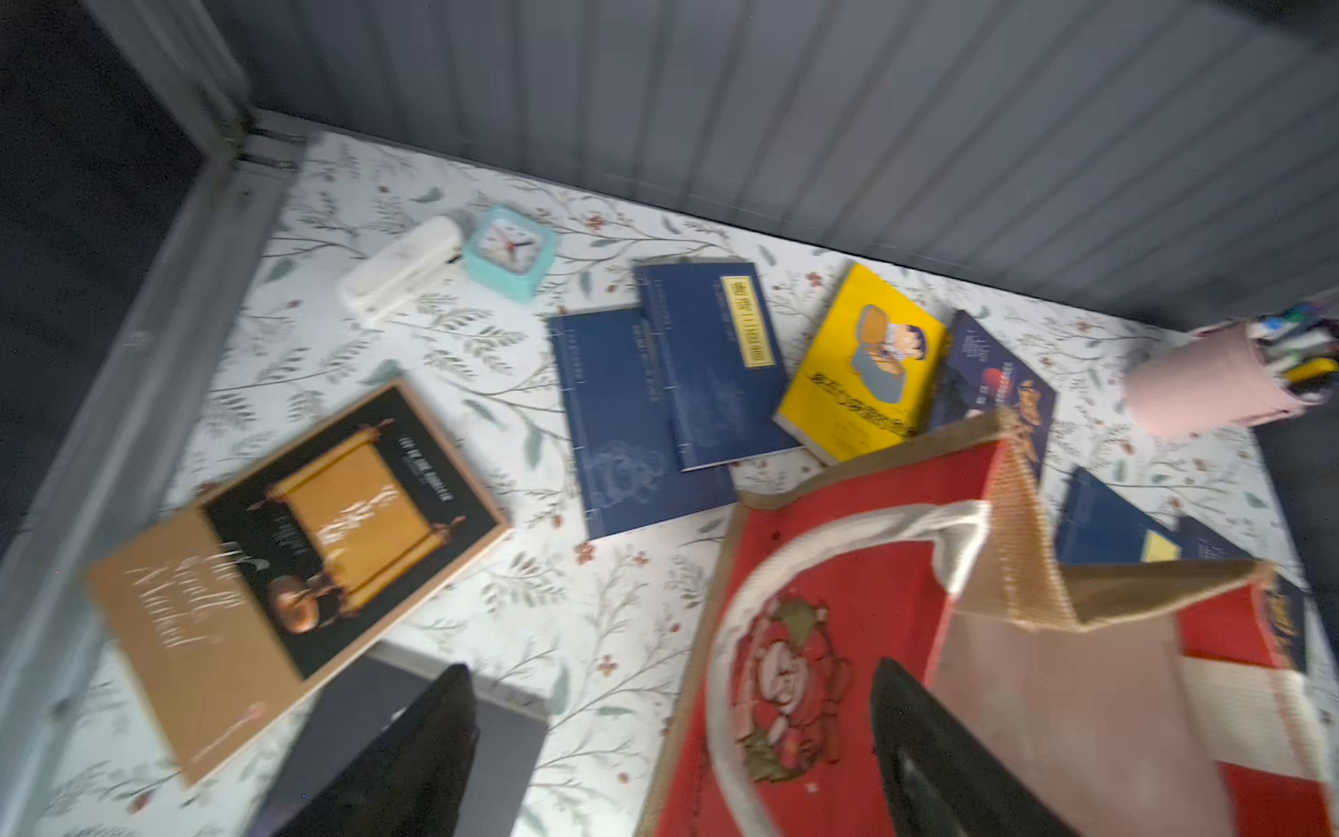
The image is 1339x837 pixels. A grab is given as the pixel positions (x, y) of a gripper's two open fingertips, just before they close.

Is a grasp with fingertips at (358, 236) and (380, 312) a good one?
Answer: No

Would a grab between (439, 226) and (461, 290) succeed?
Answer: Yes

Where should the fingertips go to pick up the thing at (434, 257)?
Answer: [[469, 227], [482, 302]]

